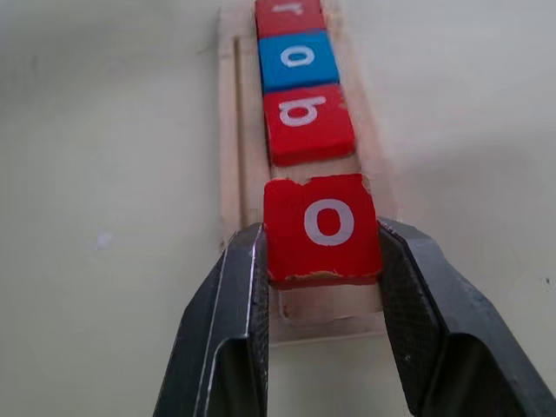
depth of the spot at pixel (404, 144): 0.125 metres.
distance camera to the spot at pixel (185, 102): 0.143 metres.
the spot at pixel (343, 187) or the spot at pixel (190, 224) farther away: The spot at pixel (190, 224).
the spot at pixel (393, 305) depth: 0.080 metres.
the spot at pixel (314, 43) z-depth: 0.140 metres.
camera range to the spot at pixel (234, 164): 0.125 metres.
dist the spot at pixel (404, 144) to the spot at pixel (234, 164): 0.063 metres.
